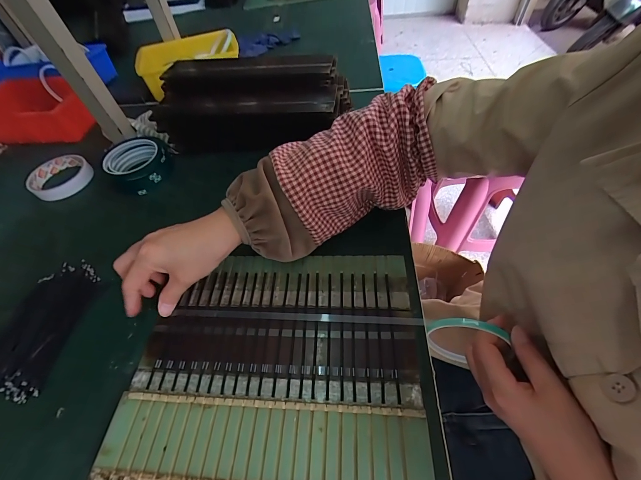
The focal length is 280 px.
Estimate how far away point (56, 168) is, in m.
0.451
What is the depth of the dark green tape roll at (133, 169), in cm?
45.1
